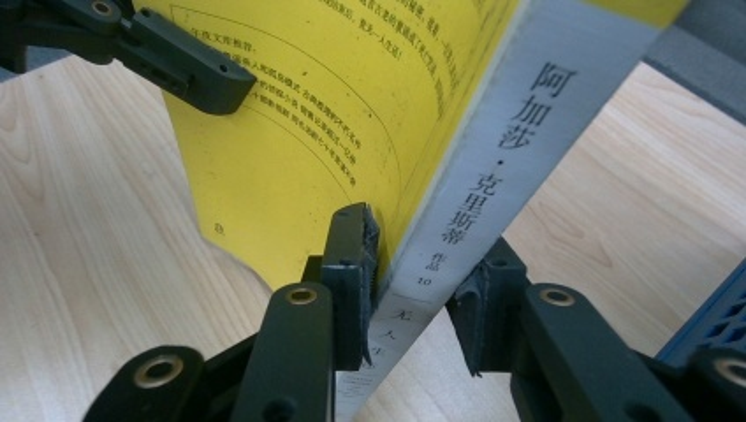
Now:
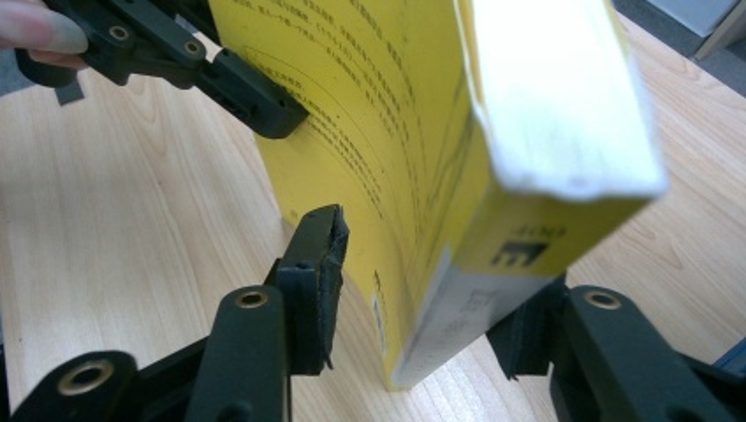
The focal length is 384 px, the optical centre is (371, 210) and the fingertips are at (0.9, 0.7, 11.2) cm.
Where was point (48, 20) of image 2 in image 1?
out of view
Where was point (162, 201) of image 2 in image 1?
[40, 256]
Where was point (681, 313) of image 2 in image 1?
[613, 315]
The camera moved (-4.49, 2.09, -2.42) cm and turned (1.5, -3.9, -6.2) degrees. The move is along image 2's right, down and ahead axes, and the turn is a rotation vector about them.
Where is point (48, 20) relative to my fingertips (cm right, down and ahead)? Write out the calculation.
In image 1: out of view, so can't triangulate
Estimated depth ≈ 11.6 cm
Right of the camera ≈ -9.9 cm
Down from the camera ≈ -5.8 cm
From the fingertips = (right, down, depth) − fingertips = (-9.9, -5.8, 11.6) − (0.9, 0.7, 11.2) = (-10.8, -6.5, 0.4) cm
Between the fingers? no
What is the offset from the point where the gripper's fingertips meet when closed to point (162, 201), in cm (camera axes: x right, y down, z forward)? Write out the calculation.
In image 1: (40, 256)
Lens distortion: small
Corrected for the turn = (40, 256) rotated by (-1.5, 3.9, 6.2) degrees = (79, 231)
Shift in x = 79 − 162 = -83 px
Pixels from centre = 79 − 371 = -292 px
Depth = (focal length × move right − pixels from centre × move ahead) ÷ shift = (384 × (-4.49) − (-292) × (-2.42)) ÷ (-83) = (-1724.16 − 706.64) ÷ (-83) = -2430.8 ÷ (-83) = 29.3 cm
Right of the camera ≈ -16.1 cm
Down from the camera ≈ -0.7 cm
From the fingertips = (right, down, depth) − fingertips = (-16.1, -0.7, 29.3) − (0.9, 0.7, 11.2) = (-17.0, -1.4, 18.1) cm
Between the fingers? no
